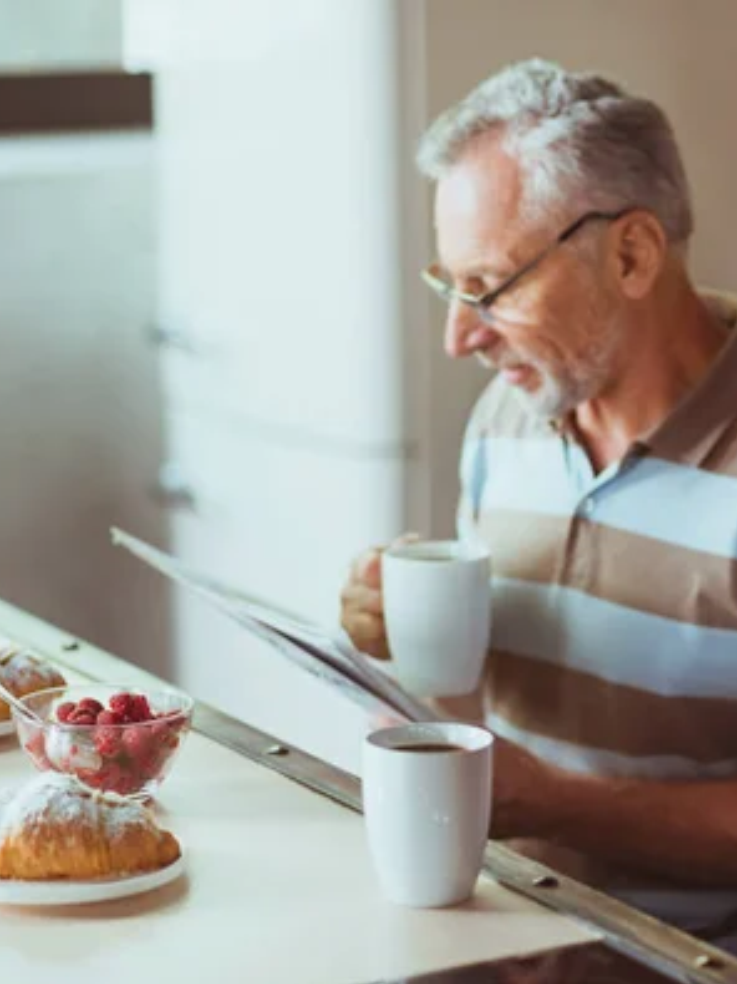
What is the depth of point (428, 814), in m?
2.174
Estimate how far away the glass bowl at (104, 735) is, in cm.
234.2
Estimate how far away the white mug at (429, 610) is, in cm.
262.5
